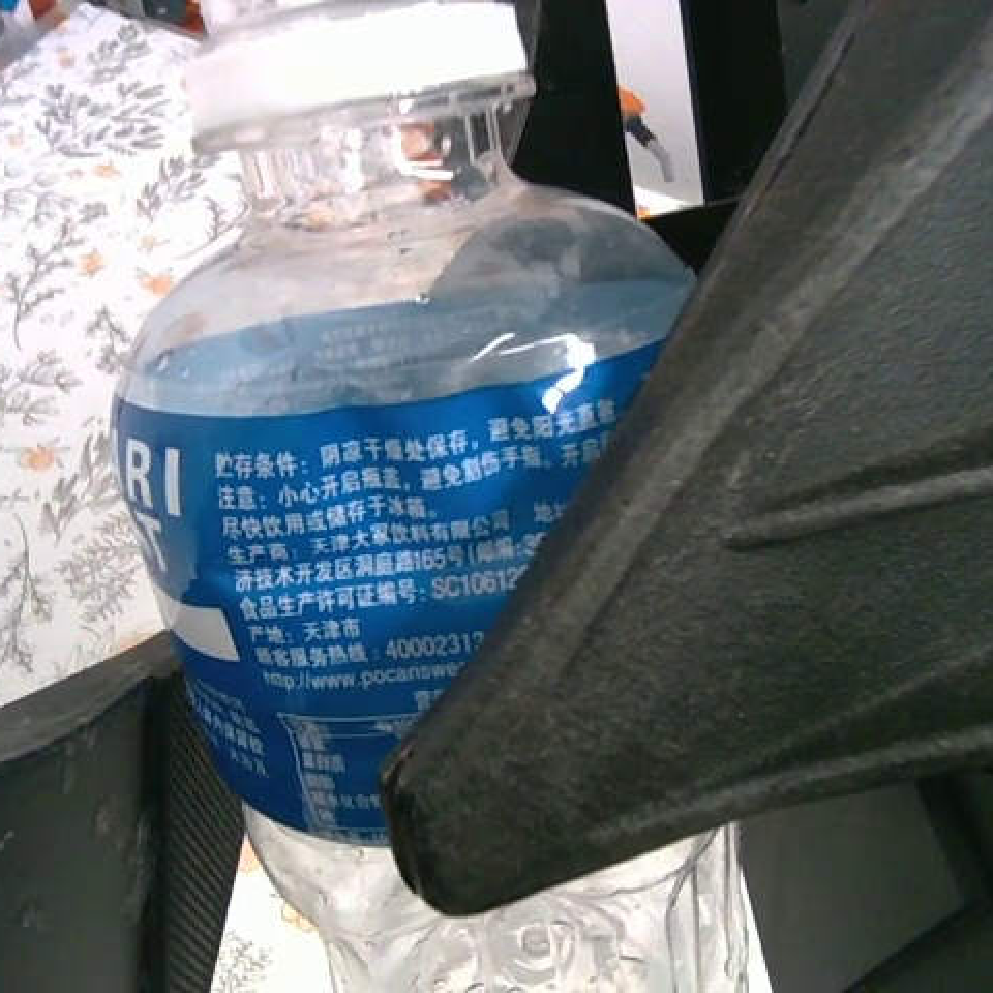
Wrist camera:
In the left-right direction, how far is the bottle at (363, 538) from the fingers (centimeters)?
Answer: left by 1.2 centimetres
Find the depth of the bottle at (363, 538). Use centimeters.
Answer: 7.8 centimetres
